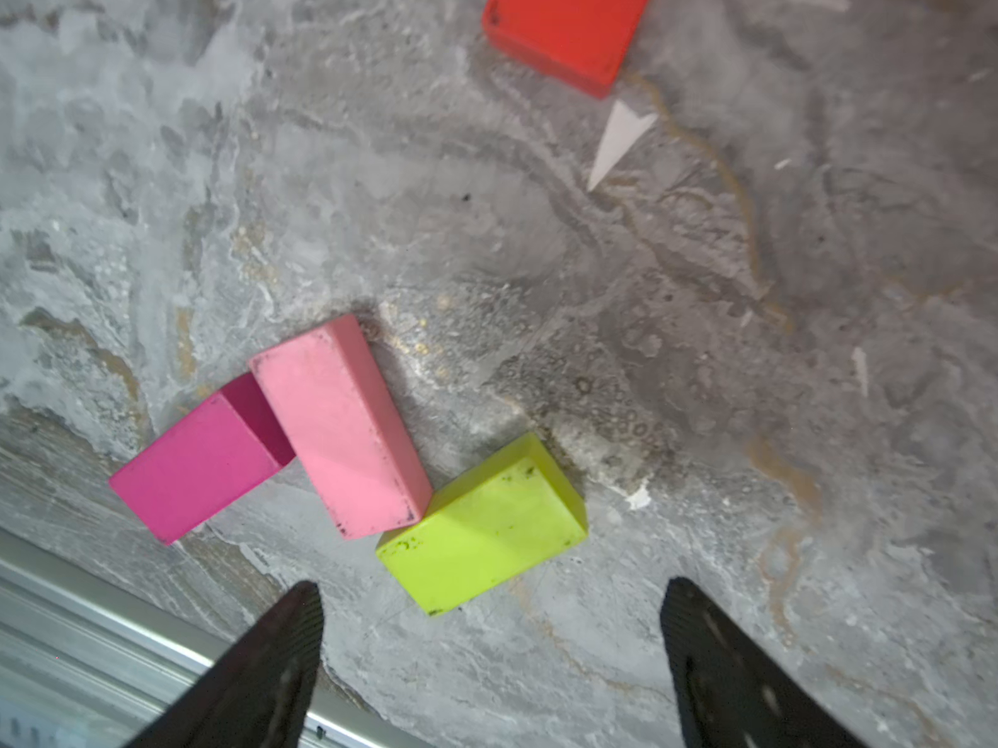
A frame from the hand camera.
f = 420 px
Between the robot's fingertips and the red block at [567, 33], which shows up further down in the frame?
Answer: the robot's fingertips
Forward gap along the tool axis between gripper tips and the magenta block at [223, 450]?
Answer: 4.0 centimetres
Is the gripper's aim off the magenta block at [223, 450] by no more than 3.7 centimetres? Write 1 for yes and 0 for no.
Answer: 0
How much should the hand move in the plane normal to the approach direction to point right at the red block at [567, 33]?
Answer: right: 1.3 centimetres and up: 10.5 centimetres
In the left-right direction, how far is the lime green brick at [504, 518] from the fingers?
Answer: right: 0.2 centimetres
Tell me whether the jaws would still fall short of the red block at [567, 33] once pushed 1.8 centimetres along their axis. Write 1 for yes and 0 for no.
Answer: 1
